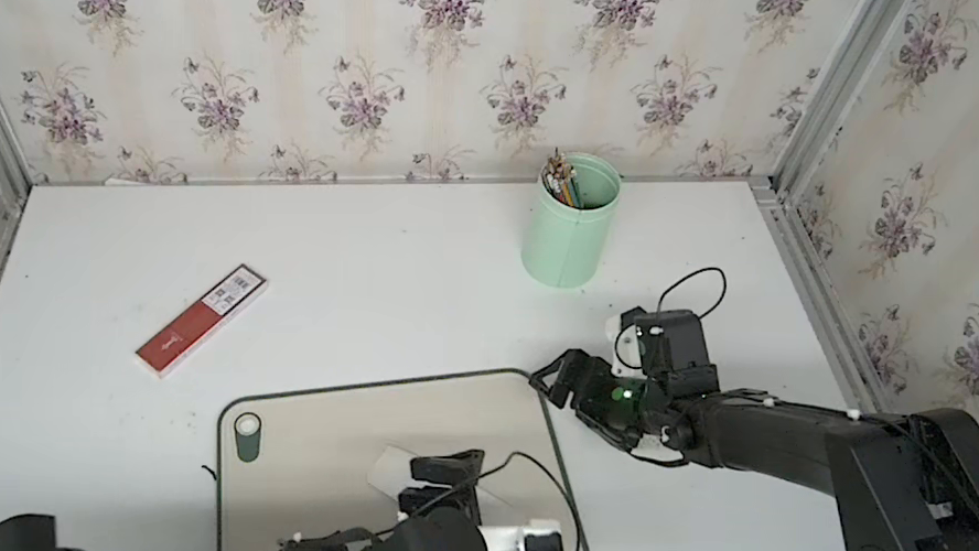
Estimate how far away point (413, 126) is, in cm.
119.9
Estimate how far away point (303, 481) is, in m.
0.917
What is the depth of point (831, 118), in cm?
116.5
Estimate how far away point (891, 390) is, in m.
1.051
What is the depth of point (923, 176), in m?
1.005
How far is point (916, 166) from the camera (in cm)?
101.2
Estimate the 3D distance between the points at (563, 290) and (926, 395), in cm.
45.3
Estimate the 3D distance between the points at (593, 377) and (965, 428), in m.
0.385
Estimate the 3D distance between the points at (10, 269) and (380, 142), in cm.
56.3
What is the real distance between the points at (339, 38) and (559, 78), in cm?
32.0
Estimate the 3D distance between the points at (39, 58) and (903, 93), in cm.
114.0
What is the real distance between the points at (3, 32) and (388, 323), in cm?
64.4
